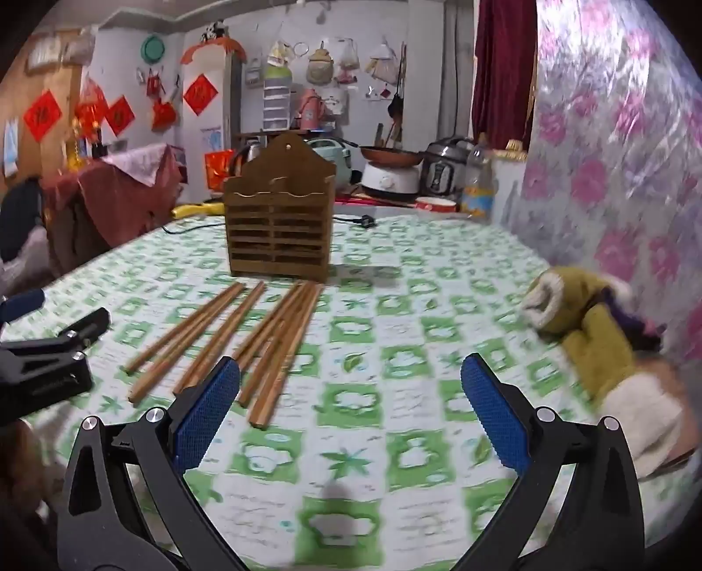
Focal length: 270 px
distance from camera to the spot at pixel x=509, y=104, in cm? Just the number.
72.3
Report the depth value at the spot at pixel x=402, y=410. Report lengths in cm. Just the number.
19.3
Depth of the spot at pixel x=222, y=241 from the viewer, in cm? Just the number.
51.8
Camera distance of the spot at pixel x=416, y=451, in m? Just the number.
0.156
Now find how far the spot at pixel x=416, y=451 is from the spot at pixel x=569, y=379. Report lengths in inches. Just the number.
7.7
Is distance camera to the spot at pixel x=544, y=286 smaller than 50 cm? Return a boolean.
true
